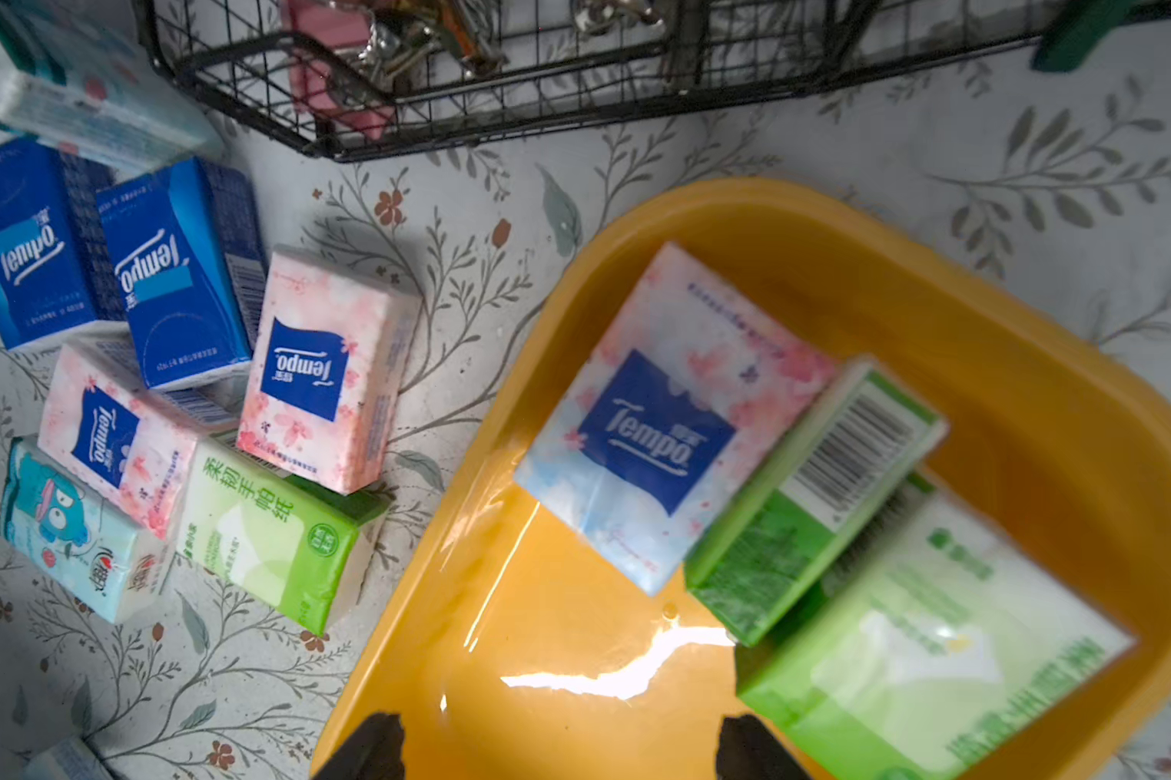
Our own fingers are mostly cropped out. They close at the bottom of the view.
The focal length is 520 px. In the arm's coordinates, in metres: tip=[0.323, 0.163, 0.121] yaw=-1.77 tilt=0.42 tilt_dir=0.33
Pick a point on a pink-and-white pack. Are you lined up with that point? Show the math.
Pink-and-white pack: at (665, 426)
Spot straight below the gripper: (633, 548)
Gap right in the picture ≈ 0.014 m
Gap up in the picture ≈ 0.051 m
Picture right, in the arm's axes = (cos(yaw), sin(yaw)) = (cos(-1.77), sin(-1.77)) = (-0.198, -0.980)
Picture up, in the arm's axes = (-sin(yaw), cos(yaw)) = (0.980, -0.198)
Move = gap right × picture right + gap up × picture up = 0.014 × (-0.198, -0.980) + 0.051 × (0.980, -0.198) = (0.047, -0.024) m
New position = tip + move = (0.323, 0.163) + (0.047, -0.024) = (0.370, 0.139) m
Length of the move = √(0.047² + (-0.024)²) = 0.053 m
Lined up (within 0.02 m)? 0.053 ≥ 0.02, so no
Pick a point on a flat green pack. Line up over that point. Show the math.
Flat green pack: at (937, 649)
Spot straight below the gripper: (633, 548)
Gap right in the picture ≈ 0.081 m
Gap up in the picture ≈ 0.001 m
Picture right, in the arm's axes = (cos(yaw), sin(yaw)) = (cos(-1.77), sin(-1.77)) = (-0.198, -0.980)
Picture up, in the arm's axes = (-sin(yaw), cos(yaw)) = (0.980, -0.198)
Move = gap right × picture right + gap up × picture up = 0.081 × (-0.198, -0.980) + 0.001 × (0.980, -0.198) = (-0.015, -0.080) m
New position = tip + move = (0.323, 0.163) + (-0.015, -0.080) = (0.308, 0.083) m
Length of the move = √((-0.015)² + (-0.080)²) = 0.081 m
Lined up before moving (within 0.02 m)? 0.081 ≥ 0.02, so no
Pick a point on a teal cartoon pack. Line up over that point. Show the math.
Teal cartoon pack: at (67, 530)
Spot straight below the gripper: (633, 548)
Gap right in the picture ≈ -0.247 m
Gap up in the picture ≈ 0.000 m
Picture right, in the arm's axes = (cos(yaw), sin(yaw)) = (cos(-1.77), sin(-1.77)) = (-0.198, -0.980)
Picture up, in the arm's axes = (-sin(yaw), cos(yaw)) = (0.980, -0.198)
Move = gap right × picture right + gap up × picture up = -0.247 × (-0.198, -0.980) + 0.000 × (0.980, -0.198) = (0.049, 0.242) m
New position = tip + move = (0.323, 0.163) + (0.049, 0.242) = (0.372, 0.405) m
Length of the move = √(0.049² + 0.242²) = 0.247 m
Lined up before moving (within 0.02 m)? 0.247 ≥ 0.02, so no
